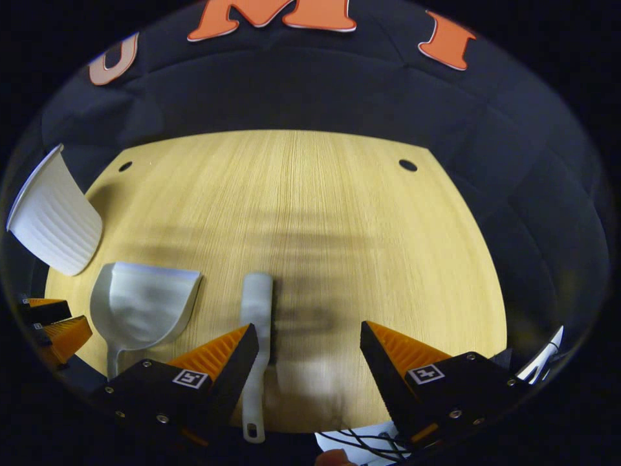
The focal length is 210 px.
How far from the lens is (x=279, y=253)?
0.29 metres

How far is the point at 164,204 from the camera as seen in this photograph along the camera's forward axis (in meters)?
0.32

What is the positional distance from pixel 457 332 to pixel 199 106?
72.8 centimetres

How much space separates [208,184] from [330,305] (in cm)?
33.0

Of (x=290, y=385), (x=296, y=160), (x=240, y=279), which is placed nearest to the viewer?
(x=290, y=385)

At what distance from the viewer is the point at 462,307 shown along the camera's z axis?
0.816 feet

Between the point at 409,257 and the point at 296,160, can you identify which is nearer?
the point at 409,257

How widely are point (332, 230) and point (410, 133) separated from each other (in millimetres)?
435

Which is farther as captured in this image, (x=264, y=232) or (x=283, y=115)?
(x=283, y=115)

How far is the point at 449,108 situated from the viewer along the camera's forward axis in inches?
13.40

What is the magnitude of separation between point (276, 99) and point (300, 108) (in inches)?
2.60

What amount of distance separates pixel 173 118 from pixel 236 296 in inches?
19.71

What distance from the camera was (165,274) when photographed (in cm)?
24.2

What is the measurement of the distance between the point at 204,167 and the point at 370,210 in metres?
0.36

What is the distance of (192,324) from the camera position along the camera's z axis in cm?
21.1

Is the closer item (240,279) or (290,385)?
(290,385)

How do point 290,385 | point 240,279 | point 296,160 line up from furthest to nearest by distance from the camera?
point 296,160, point 240,279, point 290,385

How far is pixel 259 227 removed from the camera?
1.020 ft

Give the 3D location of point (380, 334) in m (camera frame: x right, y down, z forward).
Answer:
(0.047, 0.076, 0.116)

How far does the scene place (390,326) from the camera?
0.764ft

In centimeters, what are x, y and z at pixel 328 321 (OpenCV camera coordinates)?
(2.4, 12.3, 23.4)

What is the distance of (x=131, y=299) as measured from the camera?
206mm

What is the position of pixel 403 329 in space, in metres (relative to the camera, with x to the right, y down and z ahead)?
(0.128, 0.145, 0.231)
